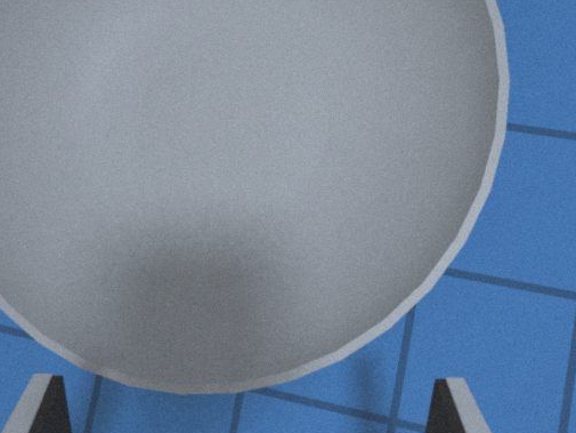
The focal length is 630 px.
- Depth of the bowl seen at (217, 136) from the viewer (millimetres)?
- Approx. 257mm
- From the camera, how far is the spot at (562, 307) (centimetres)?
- Approx. 23.7cm
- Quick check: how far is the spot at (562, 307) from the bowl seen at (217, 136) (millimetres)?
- Approx. 147mm
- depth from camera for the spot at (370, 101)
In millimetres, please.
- Approx. 247mm
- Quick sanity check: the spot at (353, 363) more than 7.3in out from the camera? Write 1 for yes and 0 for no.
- 1
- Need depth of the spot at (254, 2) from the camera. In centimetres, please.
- Approx. 25.8cm
